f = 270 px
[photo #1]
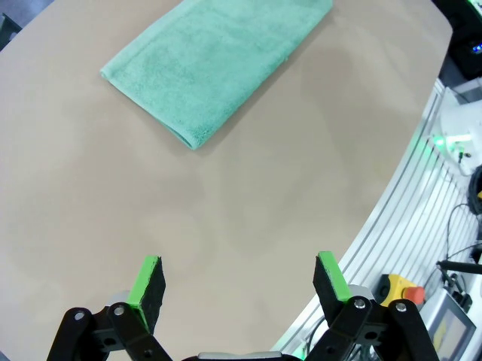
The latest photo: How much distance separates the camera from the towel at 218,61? 33.5 centimeters
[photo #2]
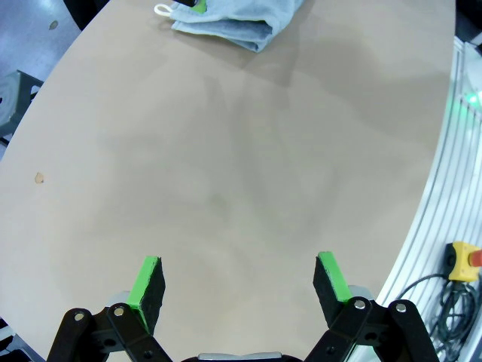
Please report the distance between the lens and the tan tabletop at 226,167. 33.1 centimeters
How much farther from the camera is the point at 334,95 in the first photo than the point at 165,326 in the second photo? 7.2 centimeters
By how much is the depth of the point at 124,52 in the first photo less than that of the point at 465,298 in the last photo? 14.0 centimeters
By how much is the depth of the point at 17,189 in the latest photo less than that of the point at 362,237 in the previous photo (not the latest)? 20.6 centimeters
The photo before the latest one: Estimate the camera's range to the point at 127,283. 28.9 centimeters
